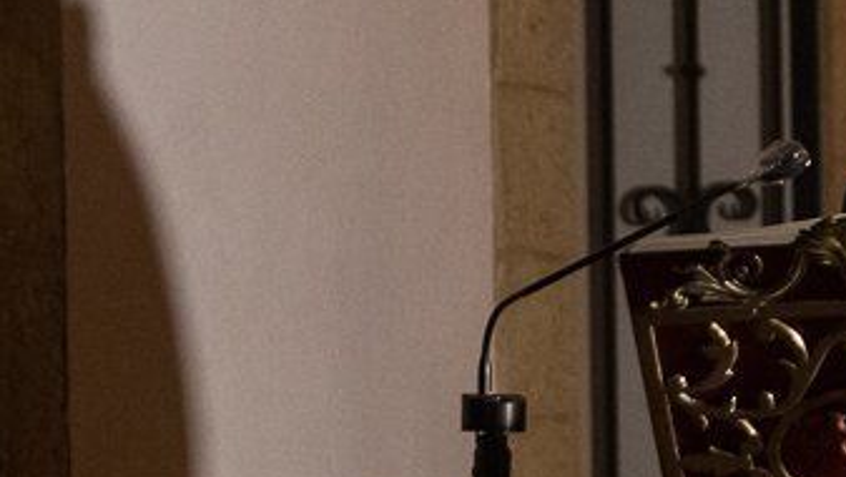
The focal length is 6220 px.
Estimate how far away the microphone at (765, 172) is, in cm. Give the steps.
Edge pixels: (476, 368), (798, 140)
Actual span across the line of sight: about 22.8 cm
Apparent span = sqrt((798 - 476)^2 + (368 - 140)^2) = 395 px
Depth = focal length * actual span / apparent span = 6220 * 22.8 / 395 = 359.0 cm
